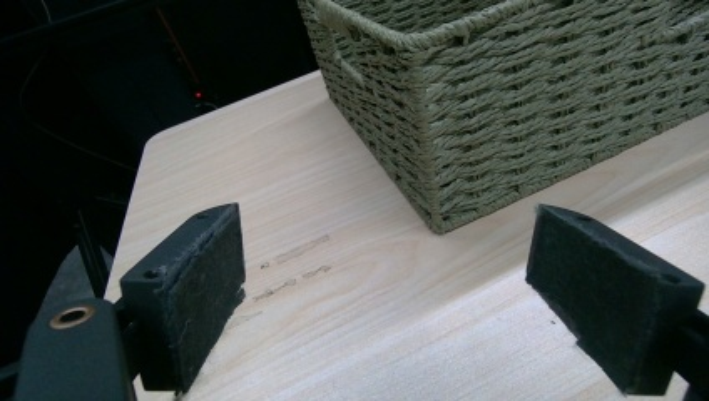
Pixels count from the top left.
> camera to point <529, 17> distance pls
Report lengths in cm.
~17.3 cm.
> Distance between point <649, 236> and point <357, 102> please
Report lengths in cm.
~21.3 cm.
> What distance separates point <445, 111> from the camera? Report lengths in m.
~0.184 m.
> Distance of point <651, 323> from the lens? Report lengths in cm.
~6.6 cm.
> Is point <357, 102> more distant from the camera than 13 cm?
Yes.
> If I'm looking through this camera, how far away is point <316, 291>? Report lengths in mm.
~223 mm.
